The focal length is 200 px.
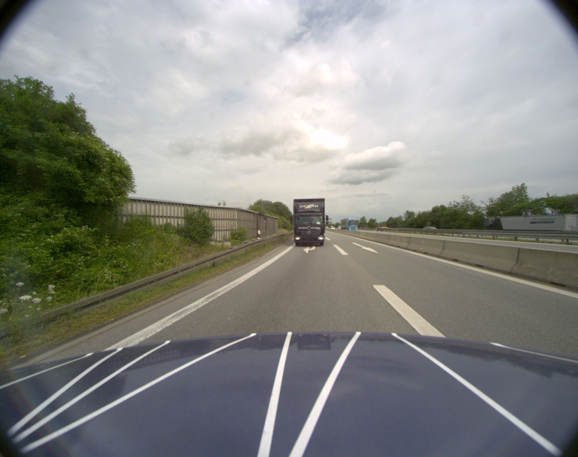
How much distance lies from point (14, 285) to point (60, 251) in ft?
3.72

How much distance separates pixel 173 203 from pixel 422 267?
1271 cm

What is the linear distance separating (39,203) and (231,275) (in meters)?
5.86

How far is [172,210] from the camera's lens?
38.1 feet

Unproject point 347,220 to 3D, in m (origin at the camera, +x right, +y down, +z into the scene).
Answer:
(17.30, -3.15, 60.67)

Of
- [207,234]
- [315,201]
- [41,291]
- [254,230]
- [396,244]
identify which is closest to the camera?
[41,291]

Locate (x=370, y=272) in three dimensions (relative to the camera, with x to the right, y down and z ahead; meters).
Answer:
(2.86, 1.48, 7.26)

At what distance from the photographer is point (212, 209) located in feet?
44.7

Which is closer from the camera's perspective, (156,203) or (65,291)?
(65,291)

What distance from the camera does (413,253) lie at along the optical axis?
11.9 m

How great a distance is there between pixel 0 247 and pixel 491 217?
257 ft

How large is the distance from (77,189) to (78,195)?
13.0 inches

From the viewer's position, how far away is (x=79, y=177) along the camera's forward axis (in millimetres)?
6201

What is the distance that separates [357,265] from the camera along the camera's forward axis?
337 inches

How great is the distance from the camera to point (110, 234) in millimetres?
8720

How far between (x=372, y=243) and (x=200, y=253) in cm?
1456

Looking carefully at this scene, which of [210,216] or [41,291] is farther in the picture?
[210,216]

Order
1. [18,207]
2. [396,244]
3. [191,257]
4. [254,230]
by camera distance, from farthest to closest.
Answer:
1. [254,230]
2. [396,244]
3. [191,257]
4. [18,207]

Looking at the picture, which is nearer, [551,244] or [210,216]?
[210,216]

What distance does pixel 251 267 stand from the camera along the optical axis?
331 inches

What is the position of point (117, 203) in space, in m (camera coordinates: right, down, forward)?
(-5.86, -0.93, 6.90)

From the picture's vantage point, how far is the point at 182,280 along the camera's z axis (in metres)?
5.76

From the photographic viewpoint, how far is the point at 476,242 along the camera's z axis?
18780 mm
